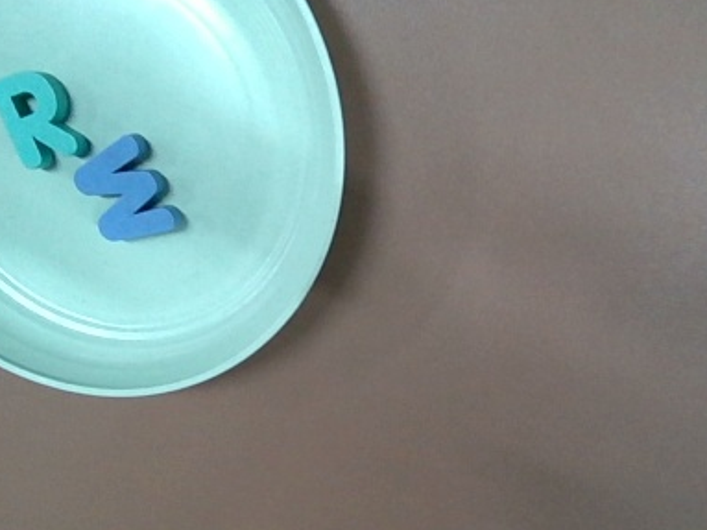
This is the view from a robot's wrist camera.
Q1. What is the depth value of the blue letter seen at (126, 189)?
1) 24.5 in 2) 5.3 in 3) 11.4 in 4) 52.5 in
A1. 3

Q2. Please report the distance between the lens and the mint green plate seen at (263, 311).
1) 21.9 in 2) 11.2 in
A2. 2

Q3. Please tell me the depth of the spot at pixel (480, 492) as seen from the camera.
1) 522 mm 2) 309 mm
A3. 2

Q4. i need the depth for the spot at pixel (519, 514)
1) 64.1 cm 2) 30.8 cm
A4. 2

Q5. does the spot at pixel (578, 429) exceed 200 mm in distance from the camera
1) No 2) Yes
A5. 2

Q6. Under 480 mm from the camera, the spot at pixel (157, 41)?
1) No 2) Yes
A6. 2

